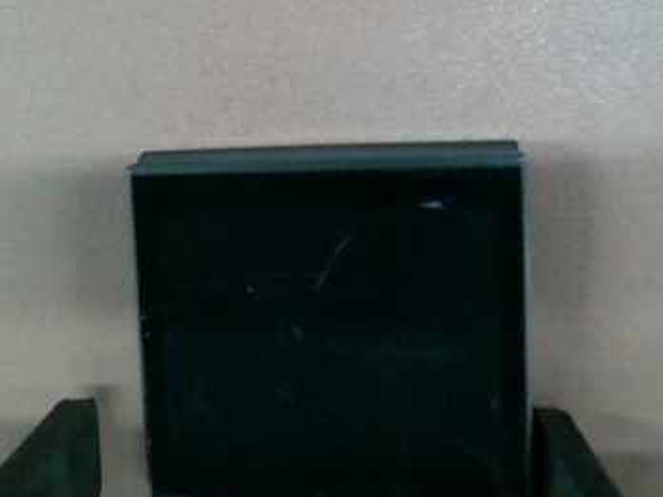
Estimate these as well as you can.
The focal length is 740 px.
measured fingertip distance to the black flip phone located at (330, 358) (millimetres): 40
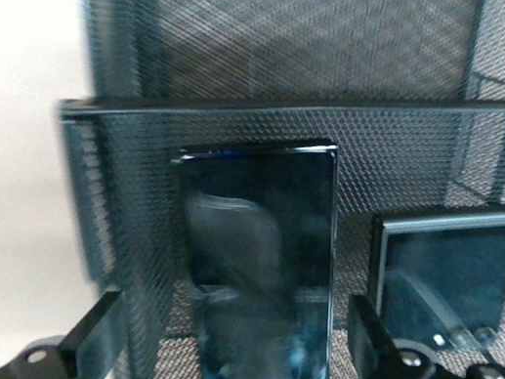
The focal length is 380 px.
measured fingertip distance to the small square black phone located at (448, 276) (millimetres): 116
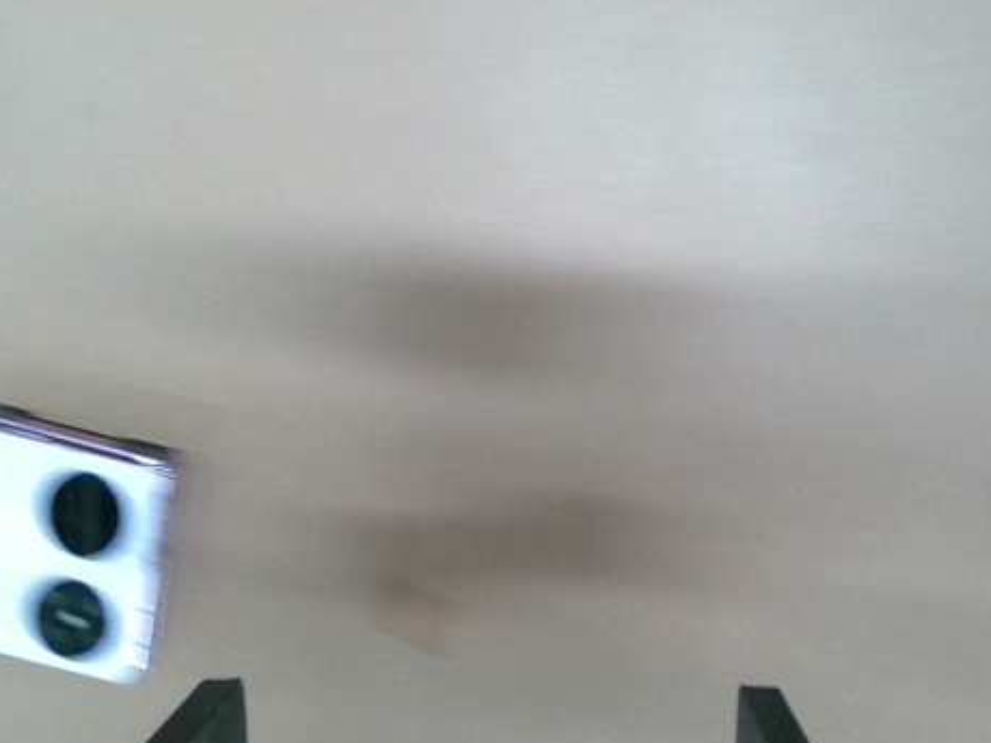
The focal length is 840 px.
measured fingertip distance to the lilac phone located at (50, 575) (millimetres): 212
